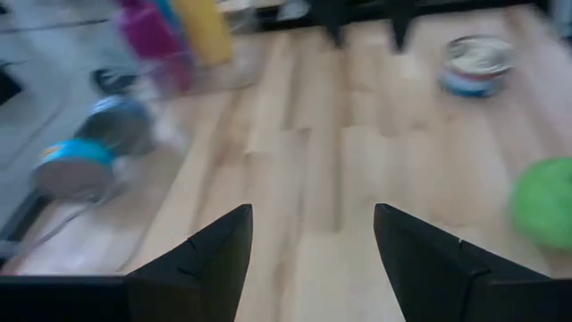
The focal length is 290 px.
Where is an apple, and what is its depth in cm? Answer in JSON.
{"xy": [541, 201], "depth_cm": 23.0}
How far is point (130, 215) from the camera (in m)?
0.366
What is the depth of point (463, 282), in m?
0.061
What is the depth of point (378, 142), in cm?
37.0
